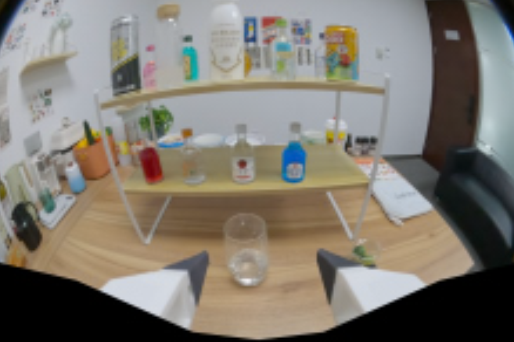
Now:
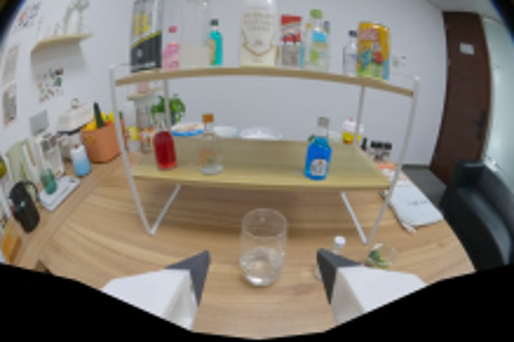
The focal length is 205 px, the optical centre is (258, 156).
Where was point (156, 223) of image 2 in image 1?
[150, 233]
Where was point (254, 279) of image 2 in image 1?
[243, 280]
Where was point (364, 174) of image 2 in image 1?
[343, 173]
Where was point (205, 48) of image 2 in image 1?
[178, 66]
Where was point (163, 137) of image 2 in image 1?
[148, 153]
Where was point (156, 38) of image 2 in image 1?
[133, 61]
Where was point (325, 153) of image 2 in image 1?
[299, 157]
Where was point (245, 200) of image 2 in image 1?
[233, 205]
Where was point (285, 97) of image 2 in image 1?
[270, 99]
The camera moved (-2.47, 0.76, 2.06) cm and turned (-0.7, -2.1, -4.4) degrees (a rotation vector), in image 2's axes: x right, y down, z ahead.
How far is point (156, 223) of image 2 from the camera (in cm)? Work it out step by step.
Same point in image 1: (150, 233)
Lens distortion: too large to triangulate
Estimated depth: about 41.5 cm
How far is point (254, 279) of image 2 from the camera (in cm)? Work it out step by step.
Same point in image 1: (243, 280)
Lens distortion: too large to triangulate
Estimated depth: about 27.9 cm
